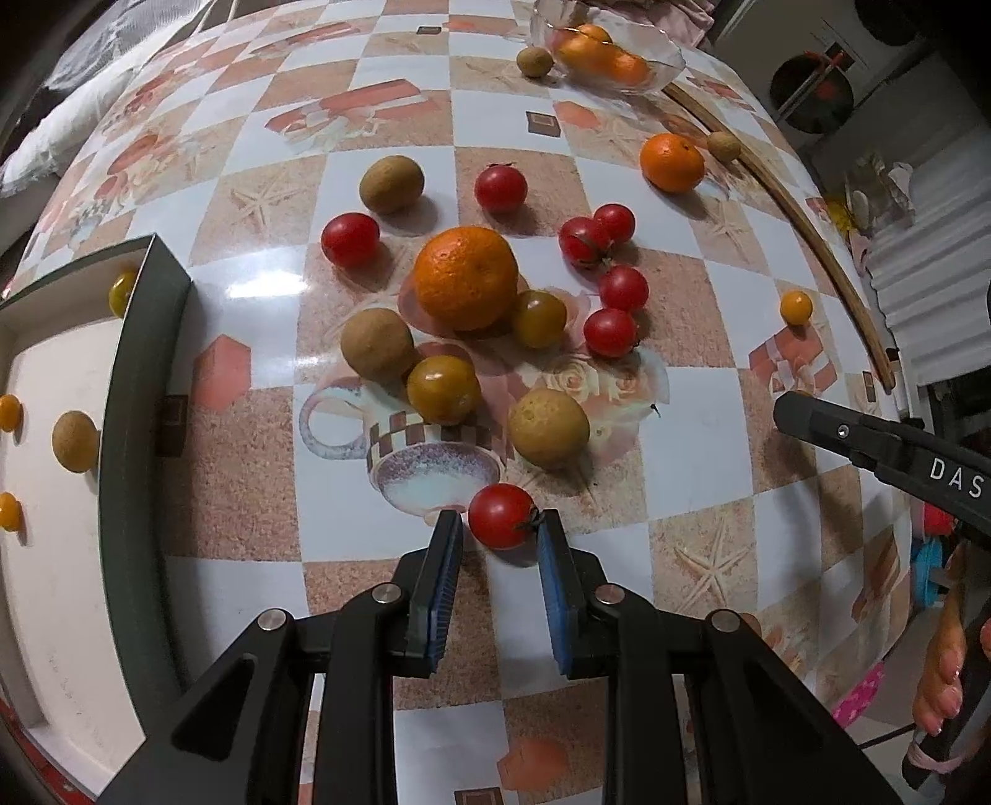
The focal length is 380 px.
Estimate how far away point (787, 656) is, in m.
0.142
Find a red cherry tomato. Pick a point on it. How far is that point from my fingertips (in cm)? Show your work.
Where the fingertips would meet: pixel (498, 522), depth ~ 13.1 cm
Red cherry tomato: pixel (500, 513), depth ~ 11.4 cm
Ahead = object depth - fingertip depth = 11.4 - 13.1 = -1.7 cm
Right of the fingertips ~ 0.1 cm
Down from the fingertips ~ -0.7 cm
Straight-line distance = sqrt(ahead**2 + right**2 + down**2) = sqrt((-1.7)**2 + 0.1**2 + (-0.7)**2) = 1.8 cm
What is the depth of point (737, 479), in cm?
15.3
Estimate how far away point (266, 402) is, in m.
0.122
